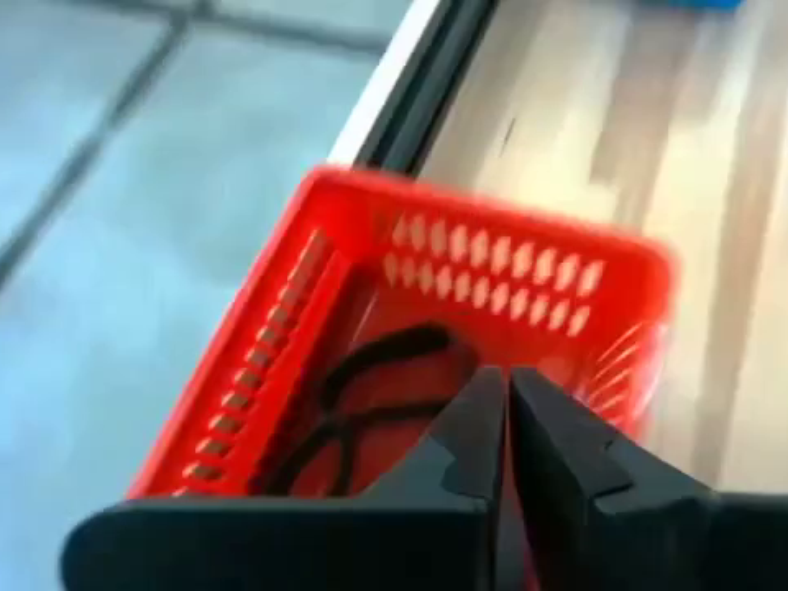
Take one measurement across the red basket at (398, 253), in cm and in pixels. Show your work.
Physical size ~ 12.4 cm
Opposite edges: (212, 342), (672, 274)
Size in the image = sqrt((672 - 212)**2 + (342 - 274)**2) = 465 px
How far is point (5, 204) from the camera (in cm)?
141.8
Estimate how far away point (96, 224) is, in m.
1.35
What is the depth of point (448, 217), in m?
0.16
